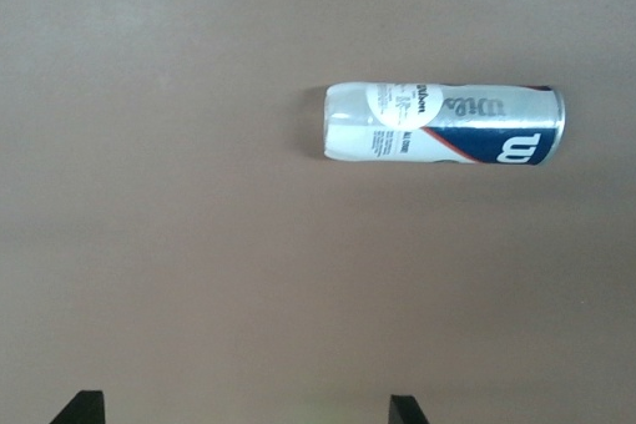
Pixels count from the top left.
### Could a parallel gripper set to 30 mm close around the Wilson ball can at column 443, row 126? Write 1 for yes and 0 for no.
0

### From end to end, how long is the Wilson ball can at column 443, row 126?
215 mm

### Report the depth value at the Wilson ball can at column 443, row 126.
436 mm

